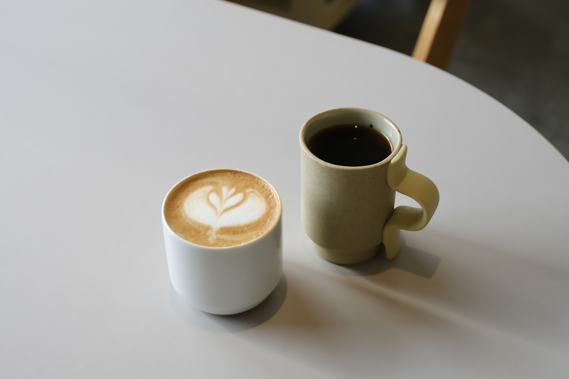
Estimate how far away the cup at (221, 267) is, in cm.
70.2
